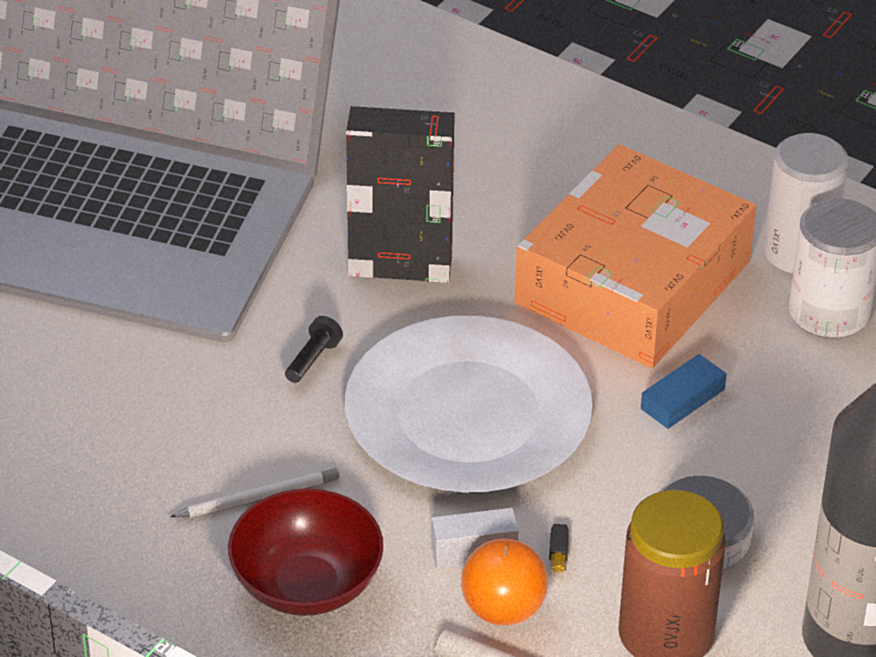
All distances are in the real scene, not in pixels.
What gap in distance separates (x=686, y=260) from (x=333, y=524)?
0.414 m

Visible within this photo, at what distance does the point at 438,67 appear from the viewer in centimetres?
283.8

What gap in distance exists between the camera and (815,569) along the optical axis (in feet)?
7.369

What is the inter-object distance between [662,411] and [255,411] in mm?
356

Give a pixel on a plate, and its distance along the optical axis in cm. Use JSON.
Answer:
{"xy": [468, 403], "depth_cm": 249.4}

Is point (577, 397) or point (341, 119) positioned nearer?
point (577, 397)

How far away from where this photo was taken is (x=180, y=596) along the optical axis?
2.336m

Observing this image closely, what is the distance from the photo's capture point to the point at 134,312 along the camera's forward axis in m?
2.561

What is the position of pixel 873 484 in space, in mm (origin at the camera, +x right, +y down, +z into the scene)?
(327, 117, 2130)

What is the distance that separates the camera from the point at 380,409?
2.480 meters

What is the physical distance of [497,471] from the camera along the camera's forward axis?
242.6 cm

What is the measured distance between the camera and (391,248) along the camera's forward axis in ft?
8.486

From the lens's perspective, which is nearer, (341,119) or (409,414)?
(409,414)

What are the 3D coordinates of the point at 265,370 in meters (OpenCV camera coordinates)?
(-0.153, 0.037, 2.527)

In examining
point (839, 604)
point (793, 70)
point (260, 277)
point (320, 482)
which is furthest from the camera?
point (793, 70)

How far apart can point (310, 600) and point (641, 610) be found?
0.911 feet

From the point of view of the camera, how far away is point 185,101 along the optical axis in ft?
8.895

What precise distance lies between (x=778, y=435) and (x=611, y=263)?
214mm
